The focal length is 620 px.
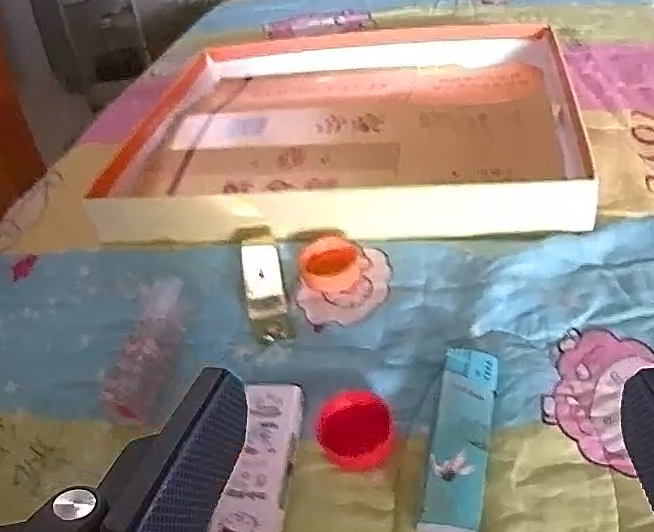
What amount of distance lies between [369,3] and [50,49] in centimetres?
217.4

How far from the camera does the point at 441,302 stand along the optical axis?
0.941 ft

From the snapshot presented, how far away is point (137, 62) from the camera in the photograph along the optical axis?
210.9 centimetres

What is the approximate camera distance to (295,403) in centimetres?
24.9

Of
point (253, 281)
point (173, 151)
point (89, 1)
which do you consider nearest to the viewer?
point (253, 281)

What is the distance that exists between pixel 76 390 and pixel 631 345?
26.2 centimetres

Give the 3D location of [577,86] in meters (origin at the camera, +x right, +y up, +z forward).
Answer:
(0.188, 0.136, 0.427)

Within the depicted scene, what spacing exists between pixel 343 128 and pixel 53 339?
9.17 inches

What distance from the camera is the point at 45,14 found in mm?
2195

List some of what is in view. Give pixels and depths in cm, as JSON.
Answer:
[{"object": "orange translucent cap", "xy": [331, 266], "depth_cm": 31.4}, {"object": "red round cap", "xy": [356, 431], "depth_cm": 23.5}, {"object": "tall light-blue carton", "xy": [461, 444], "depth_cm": 21.9}, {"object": "white printed rectangular box", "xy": [256, 469], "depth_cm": 22.7}, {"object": "gold metallic rectangular block", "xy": [263, 289], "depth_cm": 29.6}]

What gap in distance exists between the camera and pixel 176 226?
1.163 ft

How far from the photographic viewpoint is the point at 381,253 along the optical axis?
0.322m

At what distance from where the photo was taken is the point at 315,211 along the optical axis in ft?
1.072

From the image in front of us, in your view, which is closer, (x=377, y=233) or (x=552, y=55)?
(x=377, y=233)

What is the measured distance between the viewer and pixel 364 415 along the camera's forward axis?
0.238 metres

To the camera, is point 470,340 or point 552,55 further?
point 552,55

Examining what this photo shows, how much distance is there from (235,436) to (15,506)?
0.626ft

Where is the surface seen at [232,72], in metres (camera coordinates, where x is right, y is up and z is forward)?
(-0.088, 0.169, 0.527)
